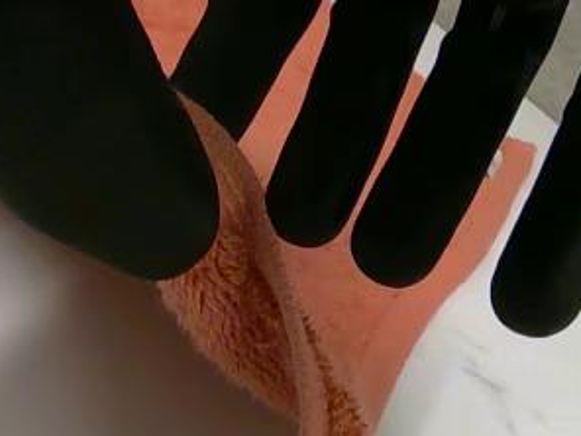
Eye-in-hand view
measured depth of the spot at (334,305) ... 24.0 cm
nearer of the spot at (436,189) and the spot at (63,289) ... The spot at (436,189)
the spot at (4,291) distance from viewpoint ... 17.8 cm
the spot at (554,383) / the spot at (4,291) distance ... 19.9 cm
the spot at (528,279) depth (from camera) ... 12.4 cm
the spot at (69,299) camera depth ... 18.7 cm
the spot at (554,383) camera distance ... 28.2 cm
